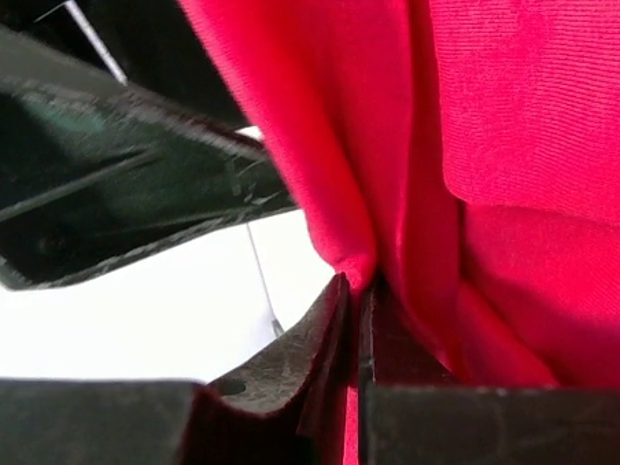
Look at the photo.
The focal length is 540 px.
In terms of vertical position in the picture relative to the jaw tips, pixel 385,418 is further down.
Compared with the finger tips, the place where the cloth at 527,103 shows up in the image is higher.
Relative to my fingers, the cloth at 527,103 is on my right.
